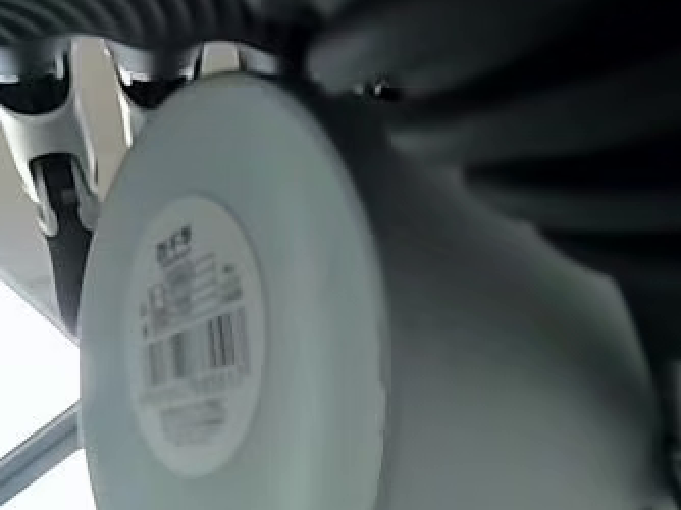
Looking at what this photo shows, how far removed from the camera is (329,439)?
68 millimetres

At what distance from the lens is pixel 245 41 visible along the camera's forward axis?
8.9cm

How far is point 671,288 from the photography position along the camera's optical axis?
0.06 meters

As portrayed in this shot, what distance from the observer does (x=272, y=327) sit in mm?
75

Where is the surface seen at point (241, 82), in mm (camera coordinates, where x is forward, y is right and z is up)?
(85, -13, 22)

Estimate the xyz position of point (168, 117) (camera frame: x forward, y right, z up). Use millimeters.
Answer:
(97, -26, 20)

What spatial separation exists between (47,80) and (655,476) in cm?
12.2

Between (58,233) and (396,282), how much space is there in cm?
10.2

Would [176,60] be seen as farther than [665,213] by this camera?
Yes

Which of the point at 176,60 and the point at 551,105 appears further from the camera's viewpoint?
the point at 176,60

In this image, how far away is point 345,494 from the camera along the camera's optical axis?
66mm

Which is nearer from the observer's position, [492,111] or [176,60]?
[492,111]

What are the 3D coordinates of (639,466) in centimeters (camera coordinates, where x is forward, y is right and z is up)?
(8.6, 4.0, -2.8)

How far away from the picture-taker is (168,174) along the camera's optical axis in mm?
95

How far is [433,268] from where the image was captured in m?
0.07

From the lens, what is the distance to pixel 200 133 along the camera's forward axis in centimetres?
9.0

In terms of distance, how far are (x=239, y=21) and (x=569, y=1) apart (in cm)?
4.5

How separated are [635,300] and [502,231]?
1.6cm

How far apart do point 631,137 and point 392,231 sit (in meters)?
0.02

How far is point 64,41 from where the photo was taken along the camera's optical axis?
11.2 centimetres
